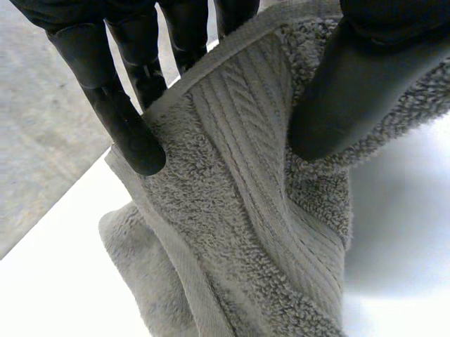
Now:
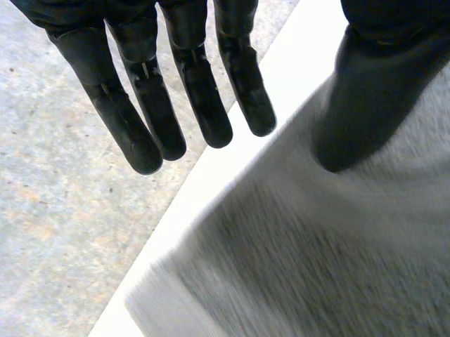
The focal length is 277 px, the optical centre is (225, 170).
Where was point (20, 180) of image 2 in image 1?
out of view
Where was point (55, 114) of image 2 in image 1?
out of view
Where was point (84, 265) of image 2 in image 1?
out of view
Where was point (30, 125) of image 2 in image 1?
out of view
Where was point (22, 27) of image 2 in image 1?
out of view
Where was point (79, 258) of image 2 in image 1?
out of view
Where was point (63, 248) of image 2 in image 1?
out of view
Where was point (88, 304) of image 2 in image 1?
out of view
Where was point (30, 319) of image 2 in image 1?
out of view
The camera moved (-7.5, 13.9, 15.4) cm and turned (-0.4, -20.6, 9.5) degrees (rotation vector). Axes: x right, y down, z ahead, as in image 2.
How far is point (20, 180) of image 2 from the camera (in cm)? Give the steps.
In image 1: out of view, so can't triangulate
Estimated depth ≈ 40.3 cm
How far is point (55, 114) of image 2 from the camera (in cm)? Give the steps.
In image 1: out of view, so can't triangulate
Estimated depth ≈ 43.0 cm
